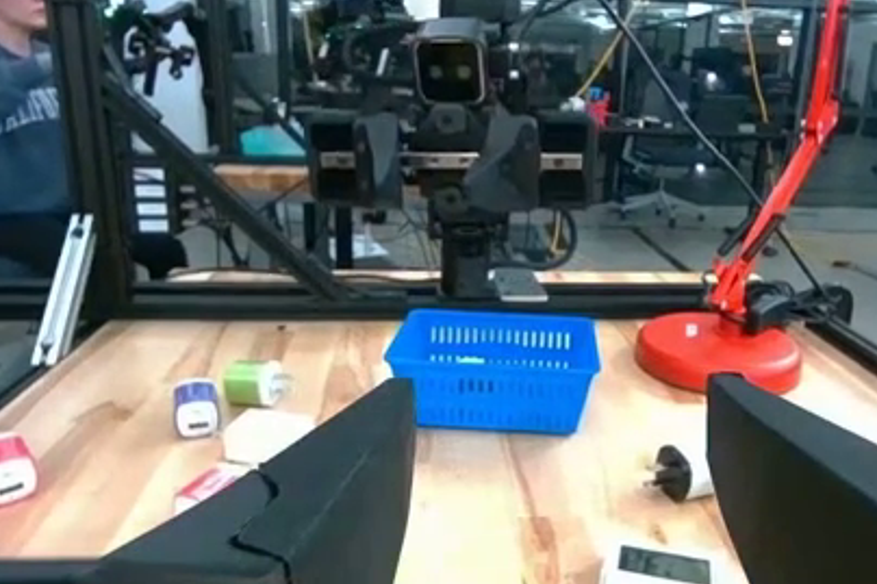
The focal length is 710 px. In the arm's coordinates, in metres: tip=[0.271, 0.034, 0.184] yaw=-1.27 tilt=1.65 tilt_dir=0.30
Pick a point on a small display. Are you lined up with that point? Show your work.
Small display: pixel (639, 561)
Going straight down, the gripper lands: below the image
Gap right in the image ~ 0.058 m
Gap up in the image ~ 0.218 m
Image right, in the arm's axes = (cos(yaw), sin(yaw)) = (cos(-1.27), sin(-1.27)) = (0.296, -0.955)
Image up, in the arm's axes = (-sin(yaw), cos(yaw)) = (0.955, 0.296)
Move = gap right * image right + gap up * image up = 0.058 * (0.296, -0.955) + 0.218 * (0.955, 0.296) = (0.225, 0.009) m
New position = tip + move = (0.271, 0.034) + (0.225, 0.009) = (0.496, 0.043) m
Length of the move = sqrt(0.225**2 + 0.009**2) = 0.225 m
Lined up (within 0.02 m)? 0.225 >= 0.02, so no
